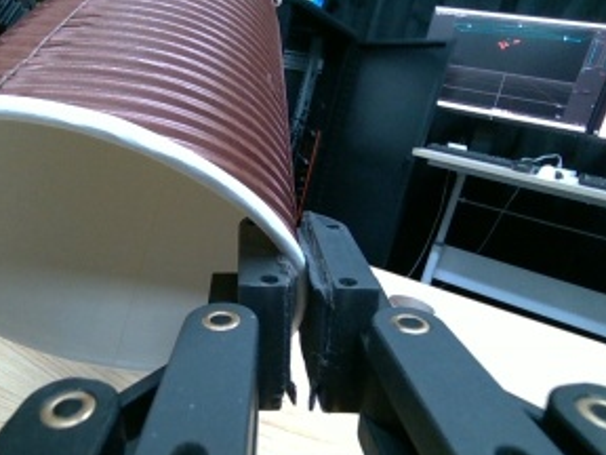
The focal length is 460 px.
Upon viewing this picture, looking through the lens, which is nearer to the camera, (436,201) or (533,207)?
(533,207)

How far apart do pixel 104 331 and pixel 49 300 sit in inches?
0.87

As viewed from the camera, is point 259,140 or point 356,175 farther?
point 356,175

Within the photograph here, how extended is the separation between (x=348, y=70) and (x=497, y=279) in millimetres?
1017

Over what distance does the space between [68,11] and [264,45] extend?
0.223ft

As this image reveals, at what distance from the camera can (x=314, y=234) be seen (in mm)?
100

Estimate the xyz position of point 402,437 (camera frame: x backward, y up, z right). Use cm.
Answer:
(-7.0, -3.1, 1.5)

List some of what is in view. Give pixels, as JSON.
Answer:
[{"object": "cup", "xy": [91, 182]}]

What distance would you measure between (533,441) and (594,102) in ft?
6.233

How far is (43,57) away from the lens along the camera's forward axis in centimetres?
8.3

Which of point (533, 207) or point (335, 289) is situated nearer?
point (335, 289)

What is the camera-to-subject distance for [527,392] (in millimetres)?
386

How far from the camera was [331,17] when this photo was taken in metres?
1.746

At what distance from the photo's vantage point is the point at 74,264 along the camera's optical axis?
0.157 meters

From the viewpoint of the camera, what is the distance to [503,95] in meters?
1.744

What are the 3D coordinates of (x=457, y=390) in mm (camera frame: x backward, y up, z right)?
(-59, -20, 19)

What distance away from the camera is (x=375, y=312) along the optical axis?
80 mm

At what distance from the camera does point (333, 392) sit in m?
0.082
